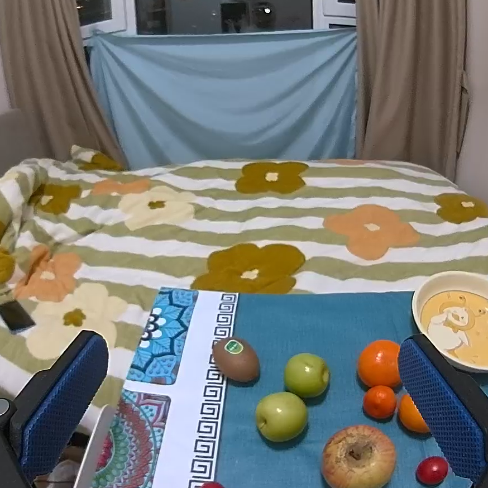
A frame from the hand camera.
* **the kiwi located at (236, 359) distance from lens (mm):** 384
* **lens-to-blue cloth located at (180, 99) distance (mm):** 1564
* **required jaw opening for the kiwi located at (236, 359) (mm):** 50
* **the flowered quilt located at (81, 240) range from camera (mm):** 1019
